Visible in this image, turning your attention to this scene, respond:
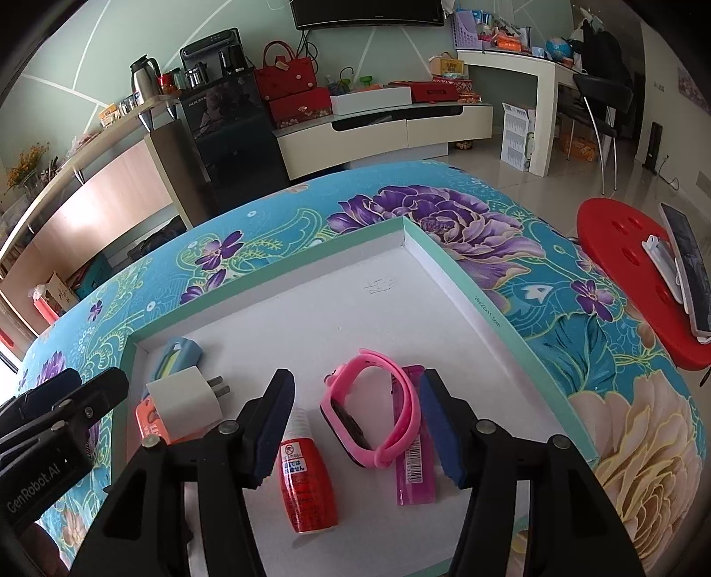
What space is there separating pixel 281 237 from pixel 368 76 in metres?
1.539

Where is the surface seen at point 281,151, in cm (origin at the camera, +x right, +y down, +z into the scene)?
(-32.8, -69.6, 105.6)

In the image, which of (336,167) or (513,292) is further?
(336,167)

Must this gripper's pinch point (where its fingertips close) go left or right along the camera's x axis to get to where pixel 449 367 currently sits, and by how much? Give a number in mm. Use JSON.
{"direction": "right", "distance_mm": 59}

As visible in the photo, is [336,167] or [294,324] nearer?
[294,324]

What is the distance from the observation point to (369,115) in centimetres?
108.8

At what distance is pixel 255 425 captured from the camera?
77 millimetres

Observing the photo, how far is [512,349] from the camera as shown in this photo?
0.141 metres

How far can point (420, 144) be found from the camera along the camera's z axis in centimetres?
126.4

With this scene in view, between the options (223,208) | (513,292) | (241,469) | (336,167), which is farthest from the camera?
(336,167)

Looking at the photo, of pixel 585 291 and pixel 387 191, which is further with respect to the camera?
pixel 387 191

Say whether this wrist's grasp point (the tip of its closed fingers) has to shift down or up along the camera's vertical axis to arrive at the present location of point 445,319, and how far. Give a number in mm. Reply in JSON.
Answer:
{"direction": "up", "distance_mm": 26}

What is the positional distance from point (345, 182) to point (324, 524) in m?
0.365

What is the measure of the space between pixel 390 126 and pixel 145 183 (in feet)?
4.174

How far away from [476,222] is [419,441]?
0.724 feet

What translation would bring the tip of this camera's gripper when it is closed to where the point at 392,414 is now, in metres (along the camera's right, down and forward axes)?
(0.021, 0.027, 0.019)

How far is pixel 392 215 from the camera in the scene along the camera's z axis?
0.907ft

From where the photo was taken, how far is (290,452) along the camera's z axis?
12.4 cm

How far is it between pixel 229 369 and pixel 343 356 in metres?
0.090

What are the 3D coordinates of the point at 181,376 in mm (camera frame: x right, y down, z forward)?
(-120, 50, 158)

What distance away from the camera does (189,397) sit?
0.480ft

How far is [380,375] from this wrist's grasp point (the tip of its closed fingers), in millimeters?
40

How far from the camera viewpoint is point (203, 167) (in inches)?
46.58

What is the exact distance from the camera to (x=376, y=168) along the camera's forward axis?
364 millimetres

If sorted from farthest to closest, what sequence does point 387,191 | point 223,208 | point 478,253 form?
1. point 223,208
2. point 387,191
3. point 478,253

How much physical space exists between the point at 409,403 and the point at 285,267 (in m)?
0.150

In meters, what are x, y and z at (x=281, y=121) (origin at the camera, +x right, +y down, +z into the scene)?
(-0.362, -0.910, 1.092)
